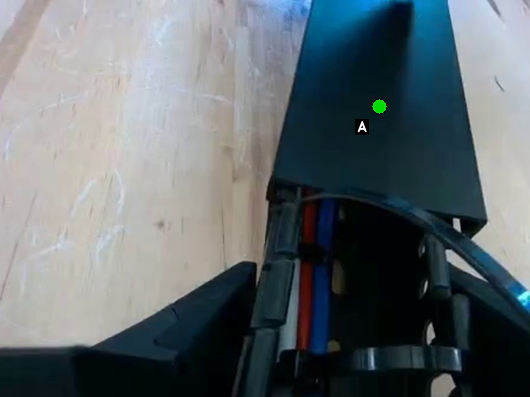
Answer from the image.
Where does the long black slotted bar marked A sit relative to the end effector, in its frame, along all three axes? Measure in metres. right 0.016 m, then up 0.046 m, then forward 0.044 m
